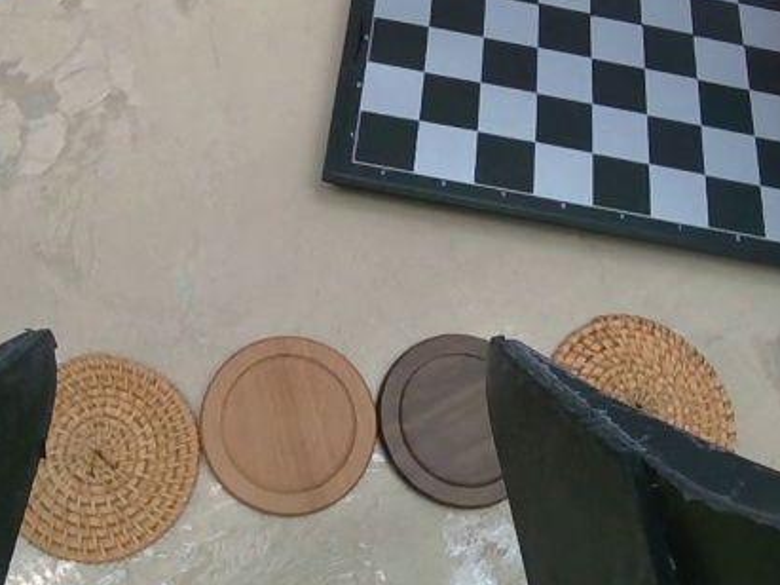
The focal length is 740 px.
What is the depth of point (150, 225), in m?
0.419
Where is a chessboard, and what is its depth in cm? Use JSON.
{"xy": [553, 67], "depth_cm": 46.5}
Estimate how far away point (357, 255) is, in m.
0.424
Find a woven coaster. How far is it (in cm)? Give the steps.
Pixel: (114, 481)
Opposite edges: (95, 561), (141, 365)
Size in pixels = sqrt((141 - 95)^2 + (561 - 365)^2) = 201 px
Real size ≈ 9.4 cm
Depth = focal length * real size / size in pixels = 740 * 9.4 / 201 = 34.6 cm
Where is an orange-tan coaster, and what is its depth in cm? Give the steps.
Pixel: (287, 413)
Opposite edges: (288, 339), (288, 513)
Size in pixels = 513 - 339 = 174 px
Real size ≈ 8.7 cm
Depth = focal length * real size / size in pixels = 740 * 8.7 / 174 = 37.0 cm
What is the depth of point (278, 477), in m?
0.366
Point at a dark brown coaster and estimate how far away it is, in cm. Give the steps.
Pixel: (431, 396)
Opposite edges: (427, 341), (448, 505)
Size in pixels = sqrt((448 - 427)^2 + (505 - 341)^2) = 165 px
Real size ≈ 8.4 cm
Depth = focal length * real size / size in pixels = 740 * 8.4 / 165 = 37.7 cm
